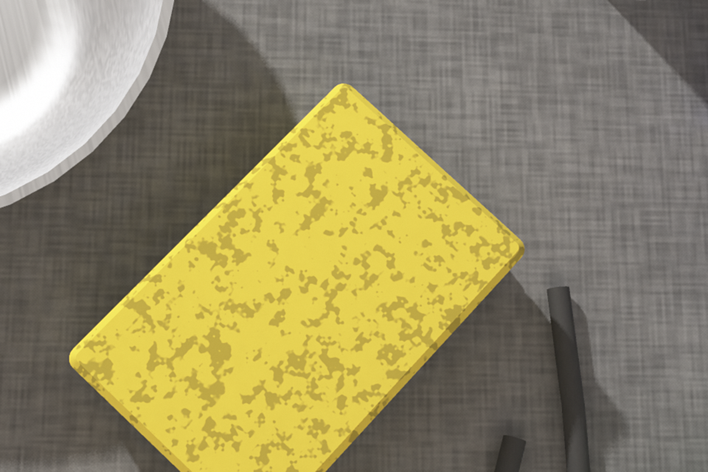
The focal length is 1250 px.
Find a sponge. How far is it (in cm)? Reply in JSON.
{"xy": [299, 299], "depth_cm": 33.1}
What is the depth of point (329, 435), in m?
0.324
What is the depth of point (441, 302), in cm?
33.4
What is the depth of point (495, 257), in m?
0.338
